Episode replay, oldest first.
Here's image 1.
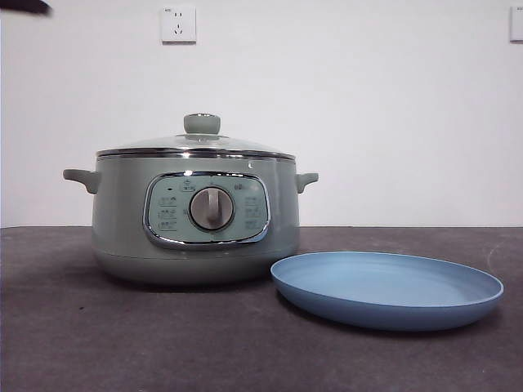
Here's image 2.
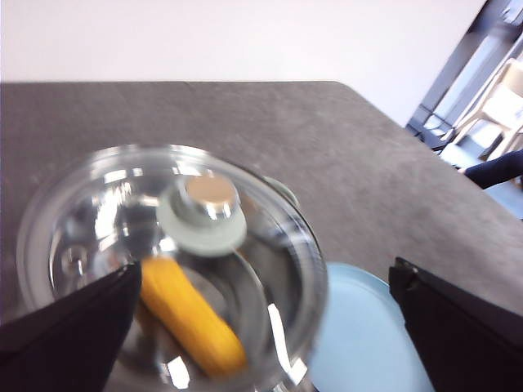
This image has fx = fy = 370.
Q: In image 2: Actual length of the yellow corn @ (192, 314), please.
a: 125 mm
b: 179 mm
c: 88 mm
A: a
